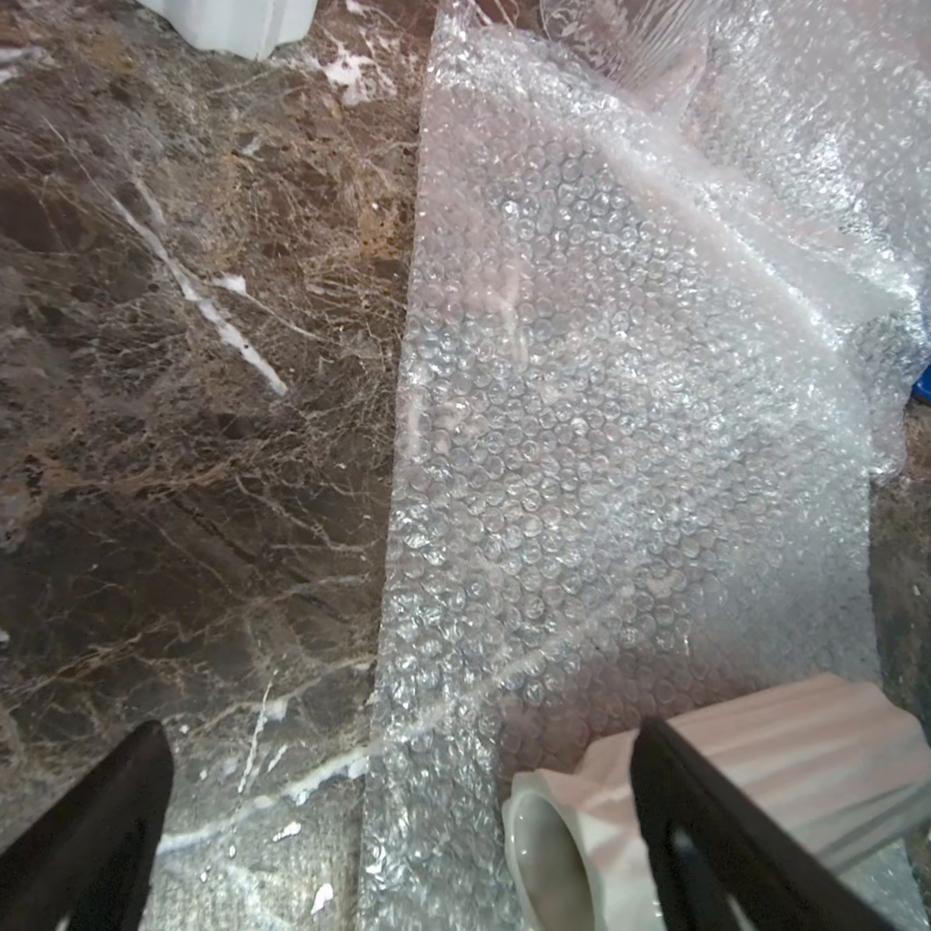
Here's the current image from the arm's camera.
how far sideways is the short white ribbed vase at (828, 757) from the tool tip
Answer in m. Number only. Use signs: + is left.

-0.158

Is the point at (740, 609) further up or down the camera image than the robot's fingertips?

up

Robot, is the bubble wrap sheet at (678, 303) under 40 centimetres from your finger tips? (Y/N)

Y

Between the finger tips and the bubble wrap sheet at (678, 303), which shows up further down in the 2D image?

the finger tips

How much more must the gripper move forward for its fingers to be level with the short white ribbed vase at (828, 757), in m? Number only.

0.061

